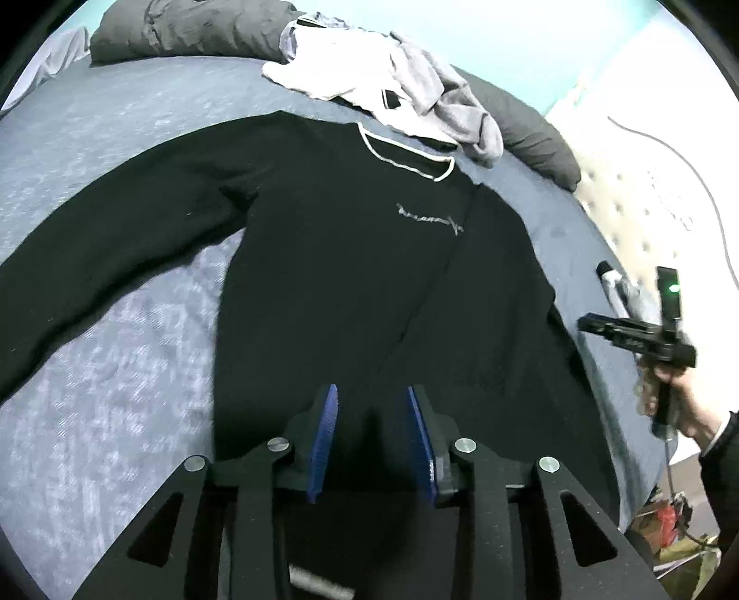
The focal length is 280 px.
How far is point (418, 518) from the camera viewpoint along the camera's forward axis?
14.7 centimetres

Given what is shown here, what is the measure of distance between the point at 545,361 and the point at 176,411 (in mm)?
349

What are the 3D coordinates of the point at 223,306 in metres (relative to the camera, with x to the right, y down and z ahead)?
(-0.091, -0.004, 0.157)

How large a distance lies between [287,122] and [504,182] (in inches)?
21.95

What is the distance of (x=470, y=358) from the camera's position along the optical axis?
23.2cm

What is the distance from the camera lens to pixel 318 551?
0.115m

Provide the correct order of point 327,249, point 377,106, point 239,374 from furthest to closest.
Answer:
1. point 377,106
2. point 327,249
3. point 239,374

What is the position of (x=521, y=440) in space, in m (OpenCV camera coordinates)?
(0.135, 0.116, 0.212)

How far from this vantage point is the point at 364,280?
221 millimetres

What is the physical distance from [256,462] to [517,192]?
75.7 centimetres

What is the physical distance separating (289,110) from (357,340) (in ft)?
1.244

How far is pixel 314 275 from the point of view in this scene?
0.199 meters

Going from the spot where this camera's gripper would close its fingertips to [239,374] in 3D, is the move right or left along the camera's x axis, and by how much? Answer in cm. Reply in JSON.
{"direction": "left", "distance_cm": 7.4}

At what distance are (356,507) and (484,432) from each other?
120mm

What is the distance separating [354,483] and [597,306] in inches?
25.73

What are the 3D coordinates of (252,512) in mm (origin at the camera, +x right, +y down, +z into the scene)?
(-27, 46, 49)

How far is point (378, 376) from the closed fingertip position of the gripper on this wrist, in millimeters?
61

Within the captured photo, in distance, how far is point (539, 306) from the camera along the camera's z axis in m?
0.317

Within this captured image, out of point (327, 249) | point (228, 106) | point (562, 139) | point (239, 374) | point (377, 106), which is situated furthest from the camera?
point (562, 139)

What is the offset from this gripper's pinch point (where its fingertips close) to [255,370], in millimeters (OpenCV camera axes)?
(-66, -2, 20)

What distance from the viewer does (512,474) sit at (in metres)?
0.065

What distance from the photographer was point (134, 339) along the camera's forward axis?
0.127 meters

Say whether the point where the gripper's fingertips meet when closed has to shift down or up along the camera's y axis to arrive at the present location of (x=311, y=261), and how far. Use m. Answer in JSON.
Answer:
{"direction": "up", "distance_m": 0.072}

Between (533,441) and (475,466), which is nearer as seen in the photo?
(475,466)

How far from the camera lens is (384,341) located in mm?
205

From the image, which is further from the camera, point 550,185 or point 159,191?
point 550,185

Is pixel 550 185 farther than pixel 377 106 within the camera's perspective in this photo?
Yes
